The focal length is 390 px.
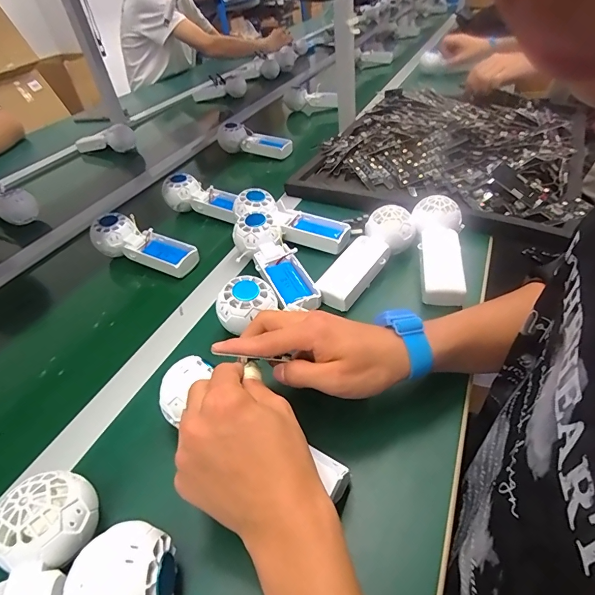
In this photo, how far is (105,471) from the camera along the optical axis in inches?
13.06

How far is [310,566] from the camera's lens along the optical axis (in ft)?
0.69

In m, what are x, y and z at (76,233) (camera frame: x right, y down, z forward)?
(-0.381, -0.110, 0.674)

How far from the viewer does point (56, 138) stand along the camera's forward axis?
1182mm

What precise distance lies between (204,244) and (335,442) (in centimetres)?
38.0

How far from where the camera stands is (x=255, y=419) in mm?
241

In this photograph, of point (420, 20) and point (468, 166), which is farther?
point (420, 20)

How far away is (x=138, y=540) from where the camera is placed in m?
0.24

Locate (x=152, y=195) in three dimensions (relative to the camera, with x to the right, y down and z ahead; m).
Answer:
(-0.288, -0.203, 0.779)

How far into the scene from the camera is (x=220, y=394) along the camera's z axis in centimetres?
24.4

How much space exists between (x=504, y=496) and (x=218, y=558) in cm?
19.9

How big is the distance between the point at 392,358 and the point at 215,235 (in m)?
0.40

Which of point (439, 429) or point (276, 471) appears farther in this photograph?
point (439, 429)

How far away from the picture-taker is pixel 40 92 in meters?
2.25

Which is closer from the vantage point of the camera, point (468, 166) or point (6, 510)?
point (6, 510)

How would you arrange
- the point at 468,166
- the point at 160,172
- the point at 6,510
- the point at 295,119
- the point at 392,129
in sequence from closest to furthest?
the point at 6,510 → the point at 468,166 → the point at 392,129 → the point at 160,172 → the point at 295,119

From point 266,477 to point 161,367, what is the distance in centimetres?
22.8

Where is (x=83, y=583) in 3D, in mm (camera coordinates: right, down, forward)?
(-123, 164, 224)

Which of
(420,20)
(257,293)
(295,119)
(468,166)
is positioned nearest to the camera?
(257,293)

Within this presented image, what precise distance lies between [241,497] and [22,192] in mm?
701

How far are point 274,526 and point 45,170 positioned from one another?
100.6 centimetres

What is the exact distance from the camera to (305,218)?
560mm

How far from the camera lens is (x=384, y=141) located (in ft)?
2.29
